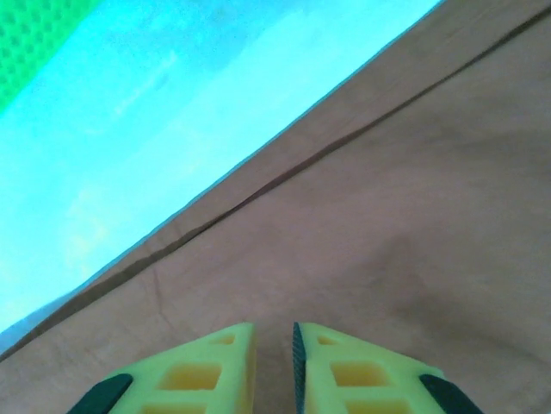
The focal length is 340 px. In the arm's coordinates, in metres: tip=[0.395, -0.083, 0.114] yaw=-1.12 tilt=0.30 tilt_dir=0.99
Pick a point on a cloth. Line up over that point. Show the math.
Cloth: at (387, 216)
Where the gripper would land: (304, 237)
Error right in the picture ≈ 0.046 m
Error up in the picture ≈ 0.012 m
Picture right, in the arm's axes = (cos(yaw), sin(yaw)) = (cos(-1.12), sin(-1.12)) = (0.436, -0.900)
Picture up, in the arm's axes = (-sin(yaw), cos(yaw)) = (0.900, 0.436)
Move = error right * picture right + error up * picture up = 0.046 * (0.436, -0.900) + 0.012 * (0.900, 0.436) = (0.031, -0.036) m
Goal = tip + move = (0.395, -0.083) + (0.031, -0.036) = (0.426, -0.119) m
Distance to move = sqrt(0.031^2 + (-0.036)^2) = 0.048 m
Lined up before moving (within 0.02 m)? 0.048 >= 0.02, so no
